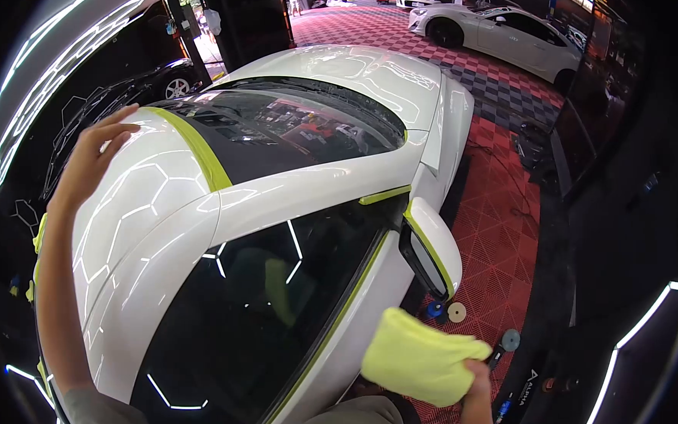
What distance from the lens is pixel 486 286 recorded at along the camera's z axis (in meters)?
1.298

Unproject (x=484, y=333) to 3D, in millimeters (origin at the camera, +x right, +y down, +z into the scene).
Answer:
(921, 755, 1127)

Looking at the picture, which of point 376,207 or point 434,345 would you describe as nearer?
point 434,345

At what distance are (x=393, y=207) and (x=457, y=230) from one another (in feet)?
4.123

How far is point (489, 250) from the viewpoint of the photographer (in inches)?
56.47

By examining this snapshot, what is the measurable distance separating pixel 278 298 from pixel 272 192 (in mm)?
300

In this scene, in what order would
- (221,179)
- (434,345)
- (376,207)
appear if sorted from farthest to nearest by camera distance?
(376,207), (221,179), (434,345)

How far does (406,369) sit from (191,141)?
0.553 meters

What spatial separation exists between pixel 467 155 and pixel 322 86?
1.618 m

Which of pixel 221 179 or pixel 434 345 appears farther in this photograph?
pixel 221 179

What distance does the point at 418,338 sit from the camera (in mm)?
286

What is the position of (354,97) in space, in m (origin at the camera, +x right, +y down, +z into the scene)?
(0.071, -0.529, 0.996)

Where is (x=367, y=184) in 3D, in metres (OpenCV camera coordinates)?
(0.060, -0.058, 0.495)

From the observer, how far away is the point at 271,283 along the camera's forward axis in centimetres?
53.2

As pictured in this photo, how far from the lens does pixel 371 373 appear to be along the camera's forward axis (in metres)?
0.356

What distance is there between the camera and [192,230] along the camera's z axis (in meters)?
0.273

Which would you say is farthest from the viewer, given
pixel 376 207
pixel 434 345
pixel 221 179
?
pixel 376 207

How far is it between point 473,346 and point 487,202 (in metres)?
1.785

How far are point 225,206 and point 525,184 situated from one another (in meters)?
2.412

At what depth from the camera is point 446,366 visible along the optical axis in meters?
0.262

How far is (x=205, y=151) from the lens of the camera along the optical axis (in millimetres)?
360

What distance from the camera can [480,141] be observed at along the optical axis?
83.49 inches
